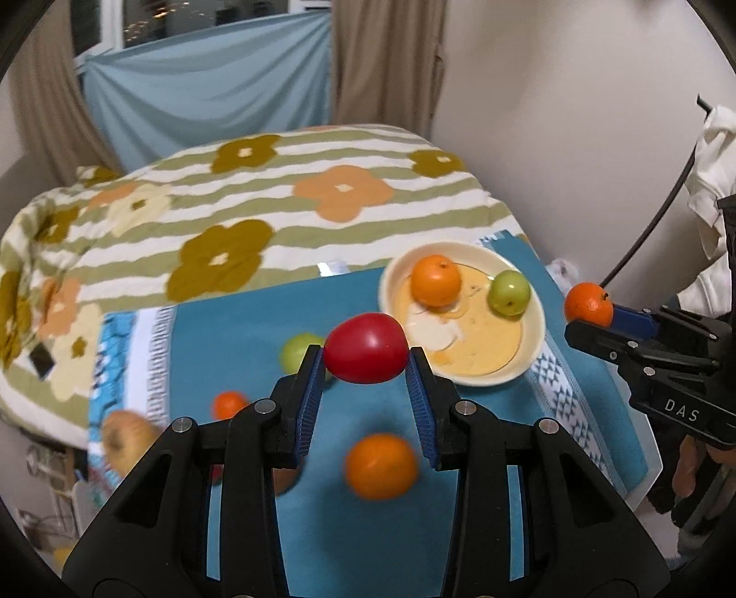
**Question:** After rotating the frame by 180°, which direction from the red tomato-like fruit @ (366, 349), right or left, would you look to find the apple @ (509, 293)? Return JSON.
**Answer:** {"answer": "left"}

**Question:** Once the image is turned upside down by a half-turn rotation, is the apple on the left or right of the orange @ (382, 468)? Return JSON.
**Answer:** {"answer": "left"}

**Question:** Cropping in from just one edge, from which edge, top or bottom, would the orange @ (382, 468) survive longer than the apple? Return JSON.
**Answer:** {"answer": "top"}

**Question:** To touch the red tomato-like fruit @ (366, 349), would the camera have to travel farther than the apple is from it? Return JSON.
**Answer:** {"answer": "no"}

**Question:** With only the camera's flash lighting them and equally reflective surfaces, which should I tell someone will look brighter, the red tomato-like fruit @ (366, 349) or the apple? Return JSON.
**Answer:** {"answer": "the red tomato-like fruit"}

